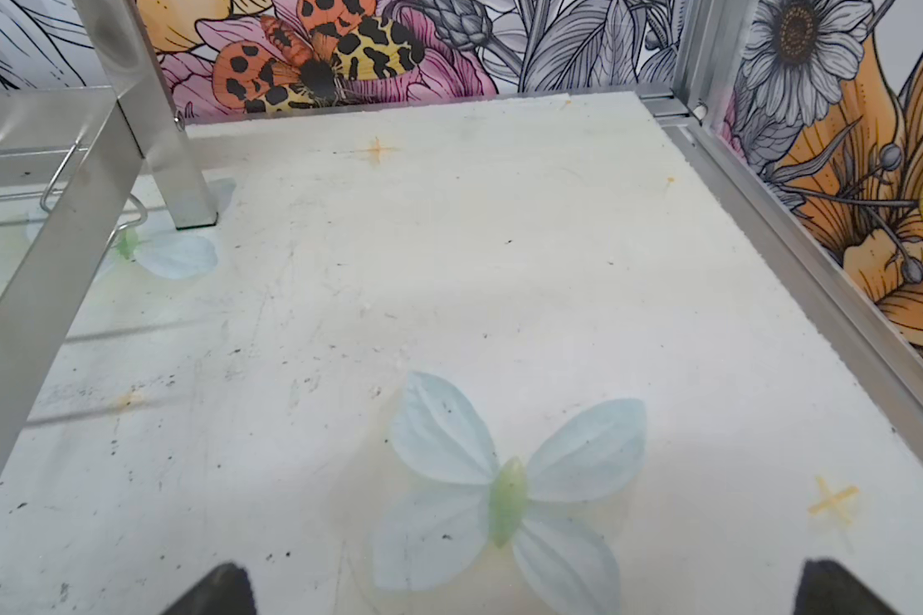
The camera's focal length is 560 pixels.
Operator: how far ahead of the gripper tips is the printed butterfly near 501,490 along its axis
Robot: 9.2 cm
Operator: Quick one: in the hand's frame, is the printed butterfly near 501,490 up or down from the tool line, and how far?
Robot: 7.4 cm down
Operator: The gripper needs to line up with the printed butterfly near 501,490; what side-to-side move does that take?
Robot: 0.6 cm left
